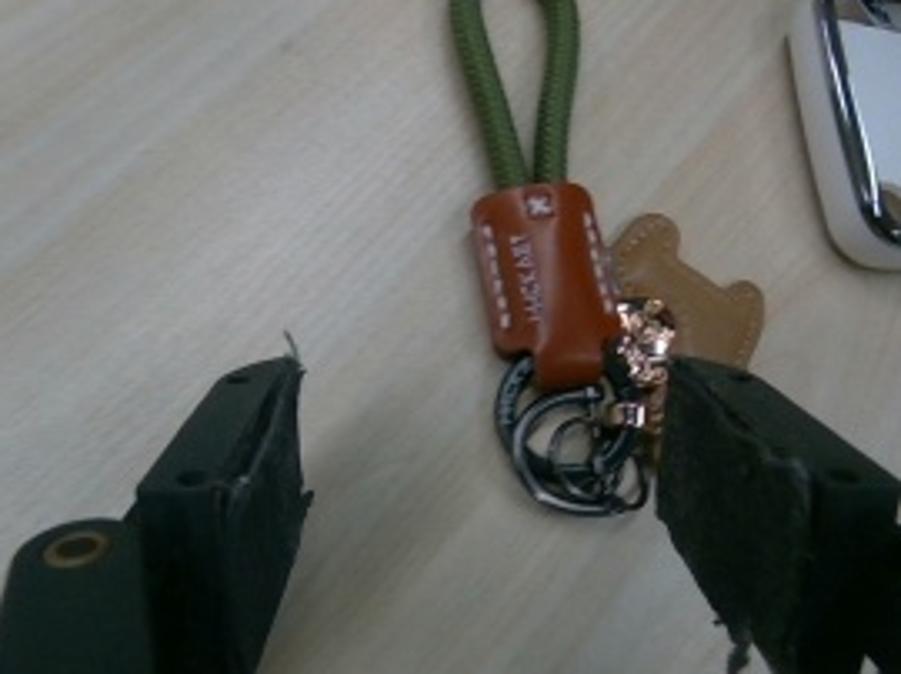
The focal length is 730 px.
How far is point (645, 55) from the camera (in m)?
0.169
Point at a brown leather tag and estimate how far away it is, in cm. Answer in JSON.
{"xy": [715, 311], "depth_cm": 15.4}
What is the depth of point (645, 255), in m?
0.154
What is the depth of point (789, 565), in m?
0.070
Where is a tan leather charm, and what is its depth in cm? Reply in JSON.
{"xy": [548, 298], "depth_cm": 13.9}
